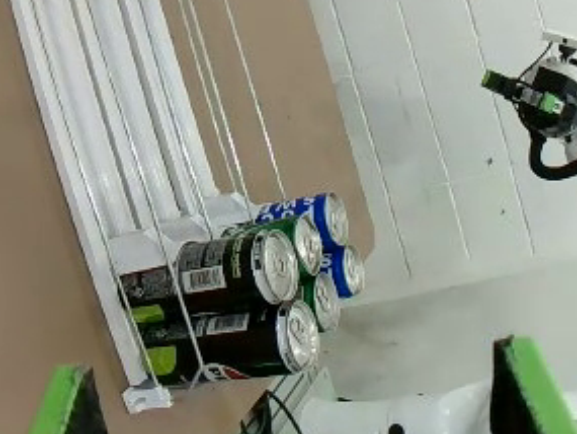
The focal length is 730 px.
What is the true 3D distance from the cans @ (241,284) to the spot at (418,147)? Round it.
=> 167 cm
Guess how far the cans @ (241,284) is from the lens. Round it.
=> 52 cm
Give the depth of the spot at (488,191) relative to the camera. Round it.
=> 208 cm
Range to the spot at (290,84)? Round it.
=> 100 cm
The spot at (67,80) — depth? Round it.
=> 57 cm
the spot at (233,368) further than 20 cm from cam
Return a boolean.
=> True
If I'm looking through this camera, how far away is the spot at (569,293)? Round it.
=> 205 cm
